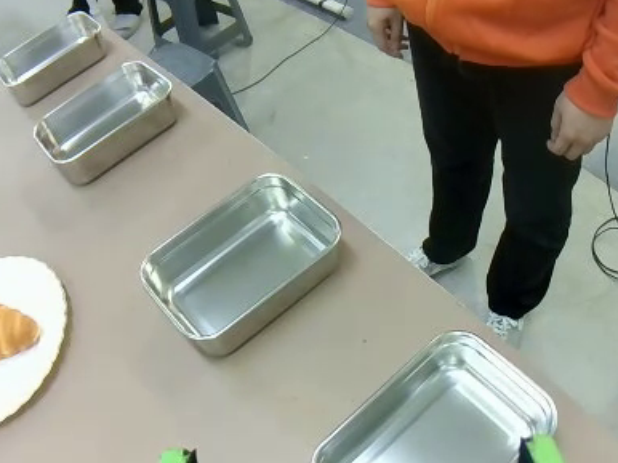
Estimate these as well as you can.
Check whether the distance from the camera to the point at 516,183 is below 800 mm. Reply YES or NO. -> NO
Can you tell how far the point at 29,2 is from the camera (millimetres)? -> 2982 mm
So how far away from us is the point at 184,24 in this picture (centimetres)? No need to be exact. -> 209 cm
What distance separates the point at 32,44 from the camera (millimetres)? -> 912 mm
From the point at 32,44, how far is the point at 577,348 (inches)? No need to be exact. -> 56 in
